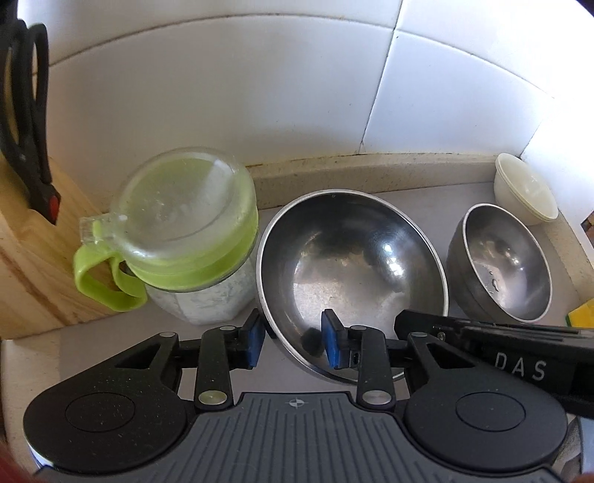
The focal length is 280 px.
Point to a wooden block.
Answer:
(33, 260)

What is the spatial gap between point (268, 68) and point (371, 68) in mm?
78

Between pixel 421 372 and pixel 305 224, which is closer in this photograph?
pixel 421 372

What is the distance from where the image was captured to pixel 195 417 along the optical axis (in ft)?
0.174

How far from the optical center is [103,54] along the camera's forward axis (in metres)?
0.102

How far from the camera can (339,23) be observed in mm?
133

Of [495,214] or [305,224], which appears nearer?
[305,224]

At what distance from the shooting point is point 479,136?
261 mm

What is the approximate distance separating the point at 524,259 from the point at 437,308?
14.3cm

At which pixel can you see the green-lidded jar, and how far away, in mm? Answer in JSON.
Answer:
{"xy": [186, 223], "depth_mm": 119}

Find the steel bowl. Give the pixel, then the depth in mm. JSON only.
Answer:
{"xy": [353, 275], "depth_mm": 172}

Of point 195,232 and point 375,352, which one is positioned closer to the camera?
point 375,352

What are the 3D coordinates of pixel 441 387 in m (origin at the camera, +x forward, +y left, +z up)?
(0.058, -0.038, -0.035)

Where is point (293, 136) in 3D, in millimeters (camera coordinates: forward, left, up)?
(209, 2, 92)

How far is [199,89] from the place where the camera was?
150mm

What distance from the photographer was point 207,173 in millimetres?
132

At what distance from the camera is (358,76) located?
0.570ft

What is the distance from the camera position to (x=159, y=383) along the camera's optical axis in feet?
0.201

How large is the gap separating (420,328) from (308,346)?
0.058 m

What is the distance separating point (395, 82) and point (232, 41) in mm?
132
